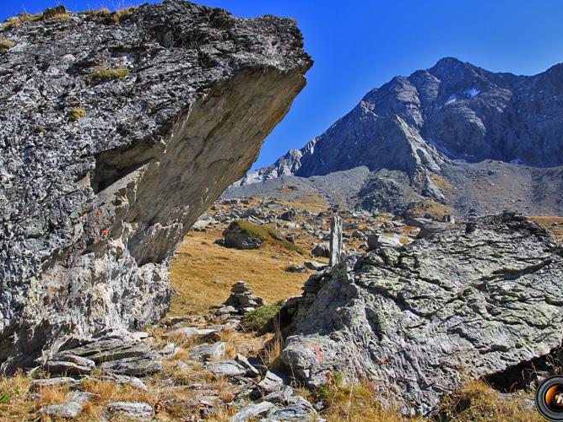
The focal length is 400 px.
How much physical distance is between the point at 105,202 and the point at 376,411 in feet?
22.8

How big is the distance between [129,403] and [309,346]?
10.2 ft

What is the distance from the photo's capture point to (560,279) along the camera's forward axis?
30.7 feet

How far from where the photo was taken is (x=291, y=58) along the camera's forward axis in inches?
453

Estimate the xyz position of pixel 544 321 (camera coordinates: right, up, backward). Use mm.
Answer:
(5511, -2305, -8460)

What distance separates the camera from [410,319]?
817 centimetres

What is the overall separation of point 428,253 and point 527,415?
437 centimetres

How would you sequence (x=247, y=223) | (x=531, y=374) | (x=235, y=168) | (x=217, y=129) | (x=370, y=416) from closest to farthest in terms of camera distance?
(x=370, y=416), (x=531, y=374), (x=217, y=129), (x=235, y=168), (x=247, y=223)

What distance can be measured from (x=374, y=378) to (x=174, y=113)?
7.21m

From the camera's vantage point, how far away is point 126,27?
11432mm

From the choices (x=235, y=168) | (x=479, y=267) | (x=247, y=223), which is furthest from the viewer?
(x=247, y=223)

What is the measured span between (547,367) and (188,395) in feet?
22.2

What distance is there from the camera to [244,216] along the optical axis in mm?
77867

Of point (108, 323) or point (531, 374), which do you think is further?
point (108, 323)

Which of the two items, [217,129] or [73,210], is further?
[217,129]

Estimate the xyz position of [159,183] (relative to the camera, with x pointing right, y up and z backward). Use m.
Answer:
(-3.37, 0.76, -11.19)

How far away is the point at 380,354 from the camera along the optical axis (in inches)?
294

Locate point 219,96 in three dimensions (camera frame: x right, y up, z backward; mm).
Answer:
(-1625, 3013, -10639)

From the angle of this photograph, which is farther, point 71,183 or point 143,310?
point 143,310

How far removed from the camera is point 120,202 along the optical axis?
943 centimetres

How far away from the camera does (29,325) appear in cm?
725

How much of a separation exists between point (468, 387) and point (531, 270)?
13.4 ft

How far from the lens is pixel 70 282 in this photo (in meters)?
8.38
